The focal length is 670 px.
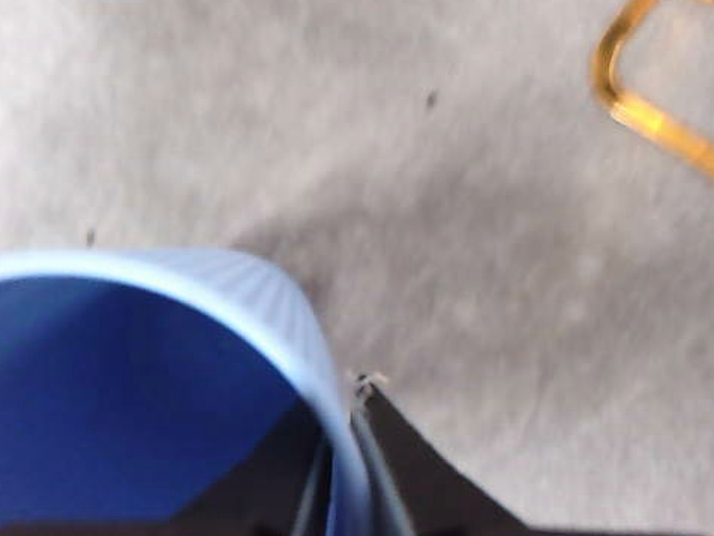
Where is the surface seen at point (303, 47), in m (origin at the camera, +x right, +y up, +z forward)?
(-0.016, 0.066, 0.202)

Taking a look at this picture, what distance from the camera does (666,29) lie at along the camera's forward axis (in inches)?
6.85

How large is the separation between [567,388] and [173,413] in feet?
0.37

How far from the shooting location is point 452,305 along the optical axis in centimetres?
19.0

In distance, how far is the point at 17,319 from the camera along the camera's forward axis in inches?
5.65

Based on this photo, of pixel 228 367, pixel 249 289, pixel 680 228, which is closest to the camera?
pixel 249 289

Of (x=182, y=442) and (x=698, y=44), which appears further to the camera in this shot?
(x=182, y=442)

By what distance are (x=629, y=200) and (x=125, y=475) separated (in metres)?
0.15

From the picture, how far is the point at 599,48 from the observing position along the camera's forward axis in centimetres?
17.9

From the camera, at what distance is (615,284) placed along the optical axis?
7.02 inches

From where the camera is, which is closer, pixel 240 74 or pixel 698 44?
pixel 698 44

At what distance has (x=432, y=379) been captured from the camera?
19.2 cm

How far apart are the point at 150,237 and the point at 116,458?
0.07 meters

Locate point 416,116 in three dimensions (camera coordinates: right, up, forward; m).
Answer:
(0.017, 0.043, 0.193)

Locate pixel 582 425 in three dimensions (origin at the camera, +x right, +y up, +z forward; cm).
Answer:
(6.0, -4.2, 18.1)

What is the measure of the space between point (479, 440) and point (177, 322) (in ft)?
0.31

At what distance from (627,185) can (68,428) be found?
0.497 feet

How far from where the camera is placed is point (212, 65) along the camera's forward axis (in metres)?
0.21

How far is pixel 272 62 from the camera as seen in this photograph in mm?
205

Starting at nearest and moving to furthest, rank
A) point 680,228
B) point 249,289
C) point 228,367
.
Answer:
point 249,289 < point 680,228 < point 228,367

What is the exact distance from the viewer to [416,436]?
10.7cm

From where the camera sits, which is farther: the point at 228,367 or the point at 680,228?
the point at 228,367

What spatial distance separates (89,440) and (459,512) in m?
0.11
